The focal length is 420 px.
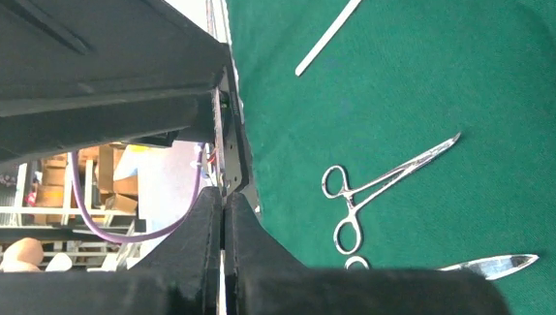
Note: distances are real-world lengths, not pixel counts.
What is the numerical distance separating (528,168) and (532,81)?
3.8 cm

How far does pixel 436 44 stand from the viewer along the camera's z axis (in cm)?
24.4

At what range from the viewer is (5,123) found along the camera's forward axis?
5.44 inches

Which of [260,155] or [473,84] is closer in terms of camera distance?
[473,84]

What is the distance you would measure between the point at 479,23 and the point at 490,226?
0.331 feet

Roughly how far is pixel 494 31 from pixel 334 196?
0.491 feet

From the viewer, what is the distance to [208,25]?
0.600m

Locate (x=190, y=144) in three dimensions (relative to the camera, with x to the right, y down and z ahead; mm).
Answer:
(-136, -19, 635)

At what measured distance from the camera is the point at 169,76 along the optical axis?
0.353 ft

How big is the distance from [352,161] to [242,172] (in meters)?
0.170

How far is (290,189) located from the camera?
0.373 m

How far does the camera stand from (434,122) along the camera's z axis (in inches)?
9.56

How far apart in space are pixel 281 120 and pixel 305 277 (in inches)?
14.34

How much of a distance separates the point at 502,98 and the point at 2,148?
216 mm

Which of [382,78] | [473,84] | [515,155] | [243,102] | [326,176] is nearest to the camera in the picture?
[515,155]

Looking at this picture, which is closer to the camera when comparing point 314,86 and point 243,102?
point 314,86

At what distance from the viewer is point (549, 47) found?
0.192 meters

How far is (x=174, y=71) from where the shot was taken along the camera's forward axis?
4.27 inches

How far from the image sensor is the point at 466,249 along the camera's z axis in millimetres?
220

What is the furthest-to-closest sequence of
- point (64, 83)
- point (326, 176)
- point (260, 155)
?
point (260, 155) → point (326, 176) → point (64, 83)

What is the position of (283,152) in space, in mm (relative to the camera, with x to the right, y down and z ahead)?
(4, -5, 390)

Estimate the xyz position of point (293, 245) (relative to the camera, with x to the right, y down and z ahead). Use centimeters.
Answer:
(1.2, 7.5, 36.2)

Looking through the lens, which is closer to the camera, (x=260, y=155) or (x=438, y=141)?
(x=438, y=141)
